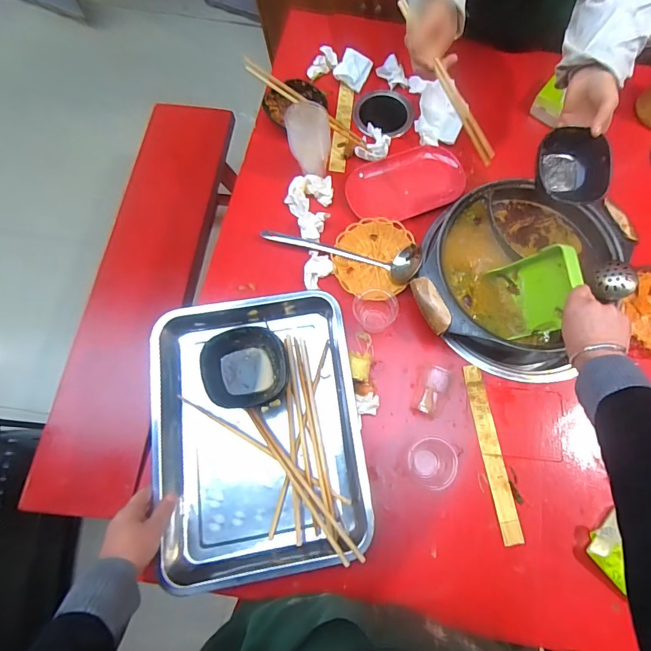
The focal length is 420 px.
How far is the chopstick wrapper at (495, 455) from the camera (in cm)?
64.3
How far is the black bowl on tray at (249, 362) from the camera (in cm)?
60.8
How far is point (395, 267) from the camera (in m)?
0.69
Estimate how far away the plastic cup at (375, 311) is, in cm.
67.2
